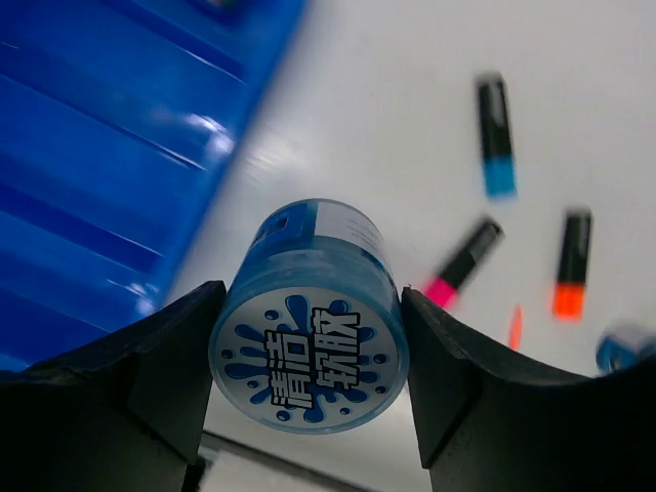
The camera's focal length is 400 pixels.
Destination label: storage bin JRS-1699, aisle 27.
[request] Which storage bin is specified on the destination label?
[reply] Storage bin JRS-1699.
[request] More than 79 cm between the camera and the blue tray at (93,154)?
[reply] no
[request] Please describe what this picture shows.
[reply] The picture shows a cylindrical container with Chinese characters on its end in the foreground, with several markers and part of a large tray on a pale surface beyond it.
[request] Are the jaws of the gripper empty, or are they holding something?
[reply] The jaws are holding something.
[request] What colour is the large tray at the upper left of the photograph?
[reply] The tray is blue.
